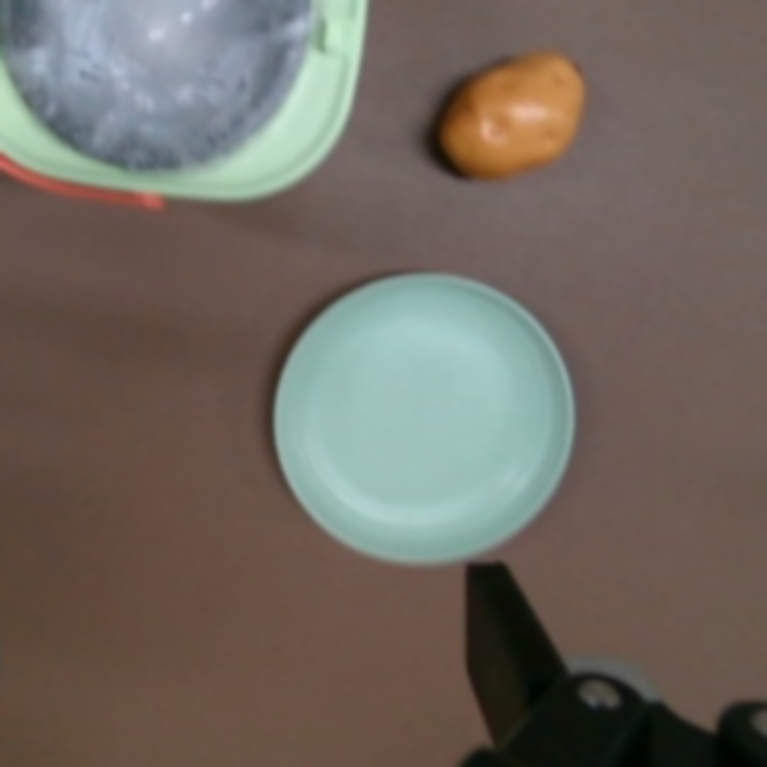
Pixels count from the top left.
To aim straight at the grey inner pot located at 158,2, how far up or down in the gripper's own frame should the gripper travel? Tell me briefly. Around 14.7 cm up, I think.
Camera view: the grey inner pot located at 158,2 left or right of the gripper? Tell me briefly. Left.
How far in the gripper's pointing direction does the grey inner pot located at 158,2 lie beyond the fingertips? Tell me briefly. 20.2 cm along the approach axis.
